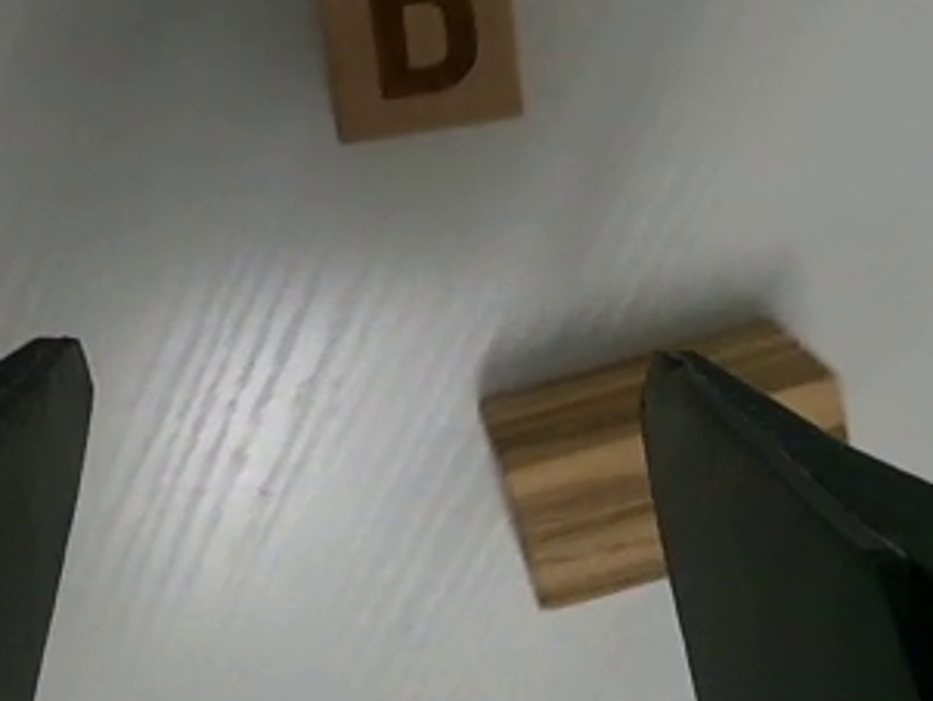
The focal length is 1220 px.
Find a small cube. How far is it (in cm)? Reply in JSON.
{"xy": [420, 17], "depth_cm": 18.6}
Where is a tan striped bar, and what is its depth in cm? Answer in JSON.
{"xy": [562, 435], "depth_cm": 21.4}
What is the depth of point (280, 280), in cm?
22.3
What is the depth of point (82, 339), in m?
0.222
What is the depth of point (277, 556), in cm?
23.6
